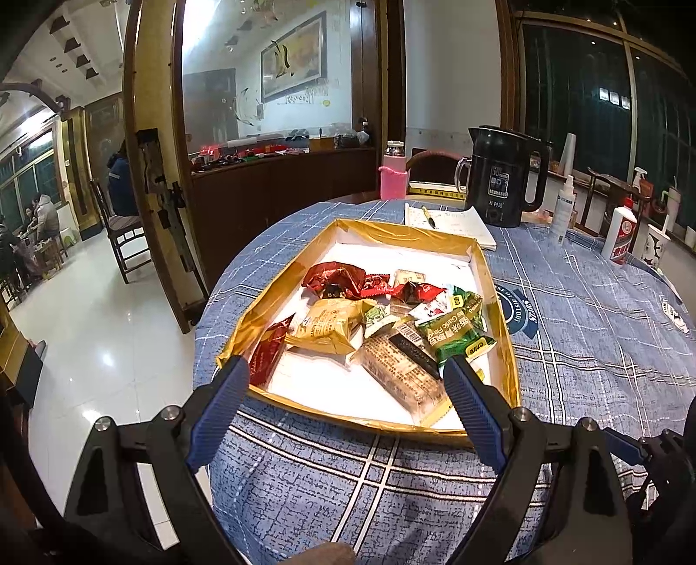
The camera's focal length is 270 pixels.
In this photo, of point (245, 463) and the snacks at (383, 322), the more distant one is the snacks at (383, 322).
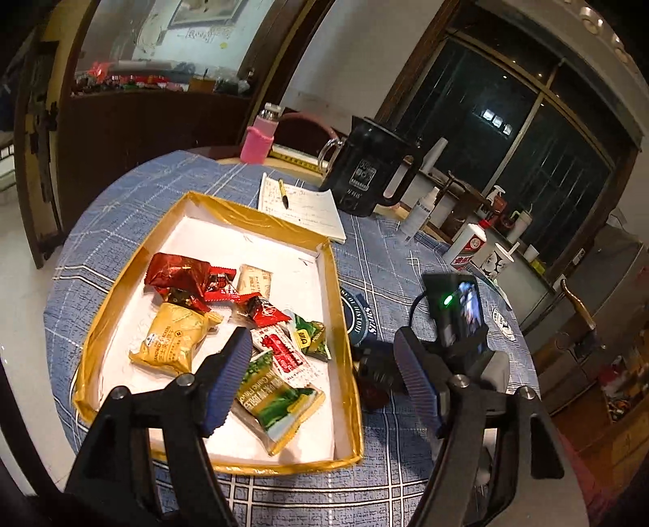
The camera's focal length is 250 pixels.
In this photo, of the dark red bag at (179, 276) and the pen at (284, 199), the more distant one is the pen.
